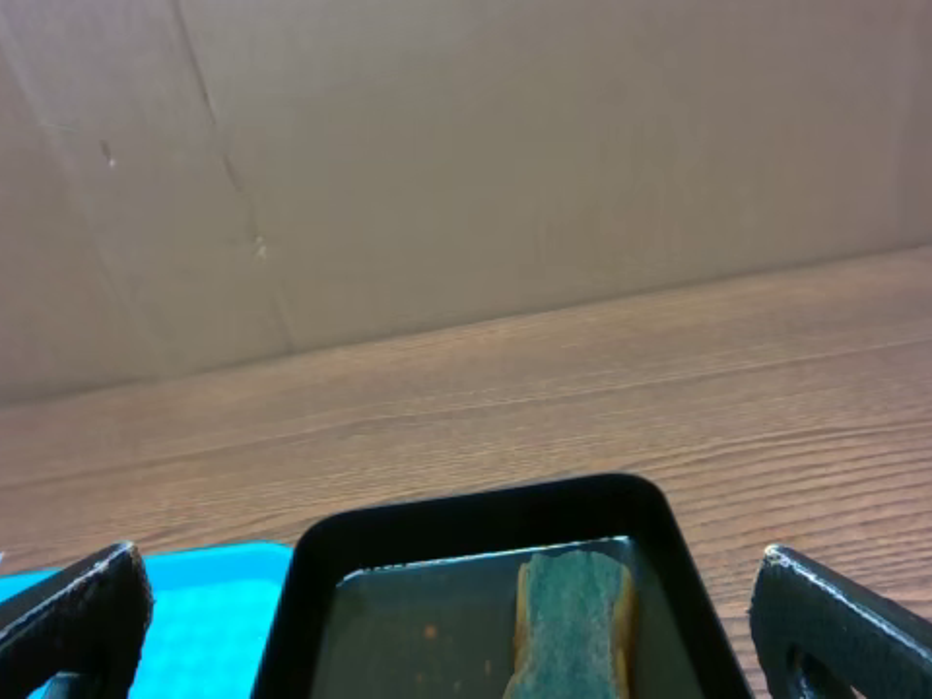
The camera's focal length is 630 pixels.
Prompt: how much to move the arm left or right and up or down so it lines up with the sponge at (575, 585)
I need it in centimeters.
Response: Right 5.7 cm, then down 14.4 cm

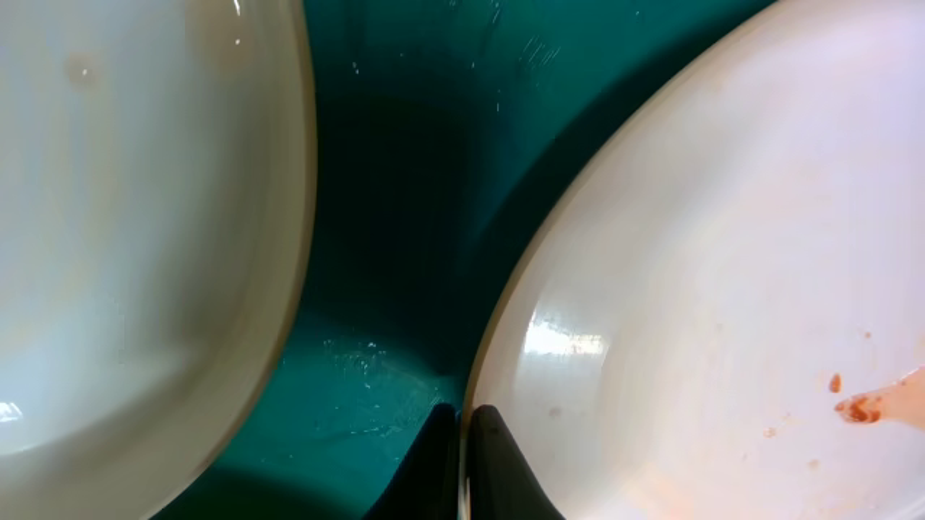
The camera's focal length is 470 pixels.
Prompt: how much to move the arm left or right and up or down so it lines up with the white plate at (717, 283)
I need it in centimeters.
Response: Right 5.8 cm, then up 2.1 cm

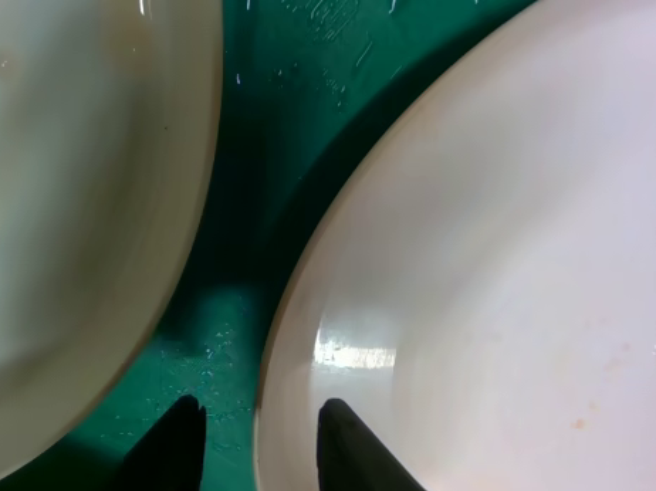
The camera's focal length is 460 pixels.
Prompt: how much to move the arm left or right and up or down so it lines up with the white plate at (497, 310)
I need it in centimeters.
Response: Right 5.6 cm, then up 1.4 cm

